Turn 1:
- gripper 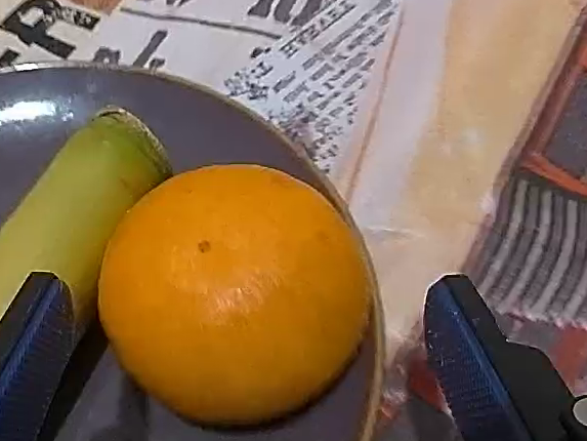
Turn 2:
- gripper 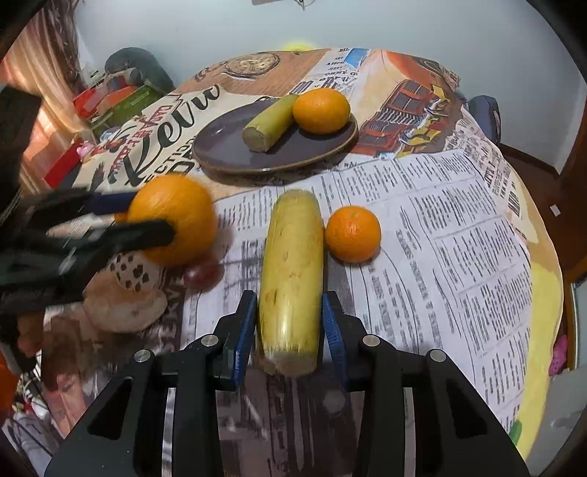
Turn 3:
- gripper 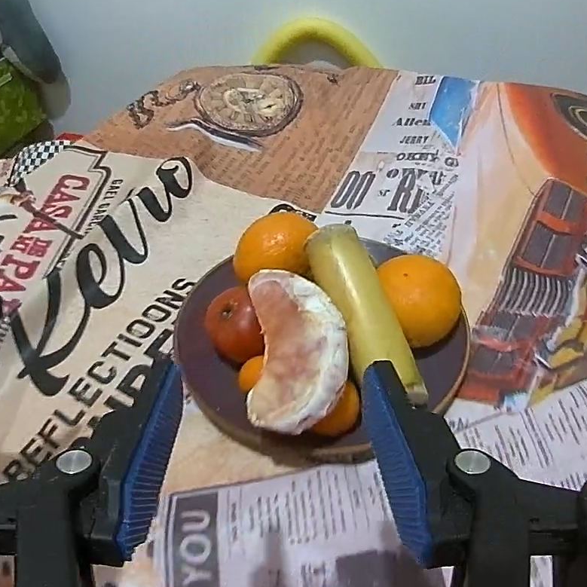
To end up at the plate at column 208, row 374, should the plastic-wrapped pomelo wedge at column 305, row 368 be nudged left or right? Left.
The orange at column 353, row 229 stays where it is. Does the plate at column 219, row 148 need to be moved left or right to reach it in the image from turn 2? Right.
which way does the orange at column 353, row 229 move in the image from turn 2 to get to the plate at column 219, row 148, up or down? Up.
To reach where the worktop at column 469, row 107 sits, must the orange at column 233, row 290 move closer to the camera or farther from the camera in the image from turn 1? Farther.
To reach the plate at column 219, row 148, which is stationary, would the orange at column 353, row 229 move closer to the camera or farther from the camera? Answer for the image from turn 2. Farther.
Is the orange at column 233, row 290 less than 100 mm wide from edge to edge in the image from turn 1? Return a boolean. True
